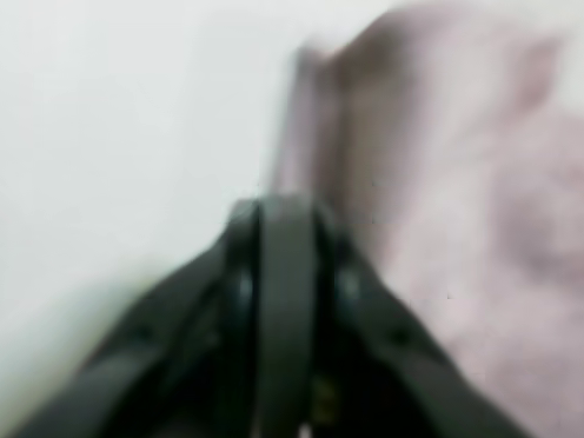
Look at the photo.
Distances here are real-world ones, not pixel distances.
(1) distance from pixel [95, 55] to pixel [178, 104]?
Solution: around 20 millimeters
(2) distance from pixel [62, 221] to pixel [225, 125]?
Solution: around 44 millimeters
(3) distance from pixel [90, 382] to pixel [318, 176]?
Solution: around 101 millimeters
